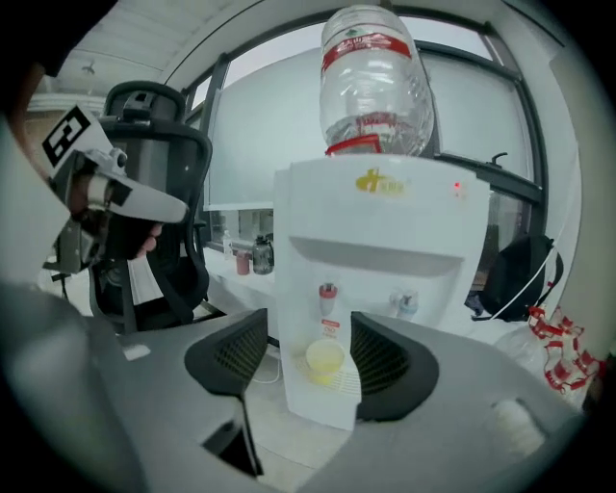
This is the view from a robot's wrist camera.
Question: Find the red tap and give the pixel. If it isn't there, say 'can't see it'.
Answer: column 327, row 292

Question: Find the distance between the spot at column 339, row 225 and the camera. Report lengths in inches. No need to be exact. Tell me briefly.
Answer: It's about 7 inches away.

